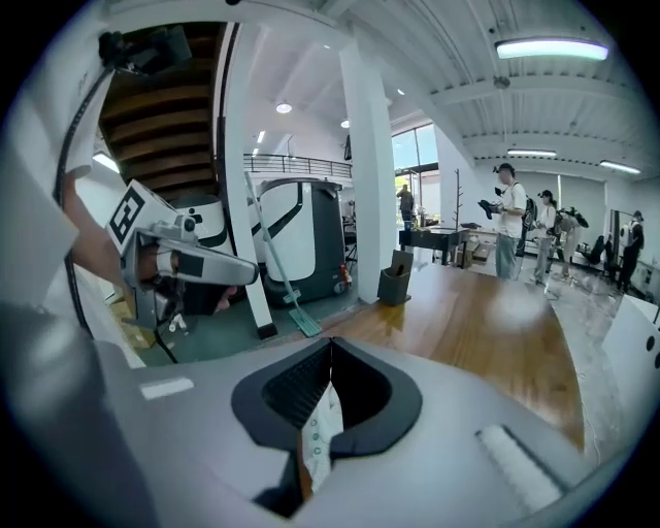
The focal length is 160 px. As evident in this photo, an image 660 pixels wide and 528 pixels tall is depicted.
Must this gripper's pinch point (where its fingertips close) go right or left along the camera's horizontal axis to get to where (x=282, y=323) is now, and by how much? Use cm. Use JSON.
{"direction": "left", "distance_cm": 35.8}

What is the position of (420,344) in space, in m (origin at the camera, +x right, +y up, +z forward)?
(0.195, -0.187, 0.293)

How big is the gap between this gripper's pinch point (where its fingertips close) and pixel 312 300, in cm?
127.5

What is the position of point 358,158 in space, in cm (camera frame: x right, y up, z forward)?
(18.6, 72.5, 97.7)

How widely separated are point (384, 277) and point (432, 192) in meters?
6.158

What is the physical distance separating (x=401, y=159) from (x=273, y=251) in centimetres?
696.1

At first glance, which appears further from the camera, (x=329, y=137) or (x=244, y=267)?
(x=329, y=137)

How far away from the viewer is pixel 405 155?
17.165ft

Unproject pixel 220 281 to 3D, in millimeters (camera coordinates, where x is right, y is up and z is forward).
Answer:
(-107, -20, 130)

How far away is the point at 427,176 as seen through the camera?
4.854 metres

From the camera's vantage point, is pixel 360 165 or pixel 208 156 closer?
pixel 360 165

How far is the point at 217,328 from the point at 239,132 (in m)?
1.320

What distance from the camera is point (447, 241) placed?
1.076m

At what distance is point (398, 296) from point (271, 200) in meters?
1.068

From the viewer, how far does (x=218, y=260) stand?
0.418 feet

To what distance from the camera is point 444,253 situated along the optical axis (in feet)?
3.698

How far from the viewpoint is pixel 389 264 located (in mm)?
1112

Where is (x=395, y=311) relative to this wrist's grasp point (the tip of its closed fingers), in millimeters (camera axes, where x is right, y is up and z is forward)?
(193, -97, 318)

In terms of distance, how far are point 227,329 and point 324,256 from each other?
959mm

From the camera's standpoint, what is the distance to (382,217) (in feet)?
3.202

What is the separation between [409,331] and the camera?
339 millimetres

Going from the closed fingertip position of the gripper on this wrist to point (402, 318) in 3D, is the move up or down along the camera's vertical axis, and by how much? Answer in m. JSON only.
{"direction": "down", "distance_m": 0.106}

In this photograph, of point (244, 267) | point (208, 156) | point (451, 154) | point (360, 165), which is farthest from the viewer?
point (451, 154)

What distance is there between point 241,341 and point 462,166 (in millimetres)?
6219

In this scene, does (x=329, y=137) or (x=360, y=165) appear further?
(x=329, y=137)

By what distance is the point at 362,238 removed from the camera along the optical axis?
1.147 metres

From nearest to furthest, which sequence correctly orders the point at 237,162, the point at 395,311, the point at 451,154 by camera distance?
the point at 395,311 < the point at 237,162 < the point at 451,154
